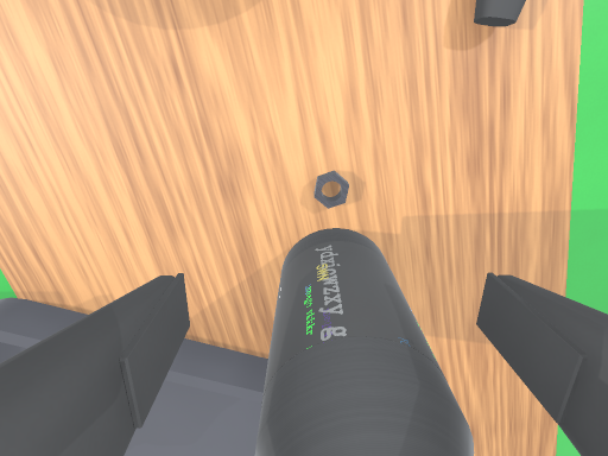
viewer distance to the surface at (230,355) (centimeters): 16.8
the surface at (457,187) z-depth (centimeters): 14.2
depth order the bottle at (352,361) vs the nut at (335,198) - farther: nut
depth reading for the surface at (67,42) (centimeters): 12.4
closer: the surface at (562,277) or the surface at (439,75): surface at (439,75)
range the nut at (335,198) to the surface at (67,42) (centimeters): 11.5
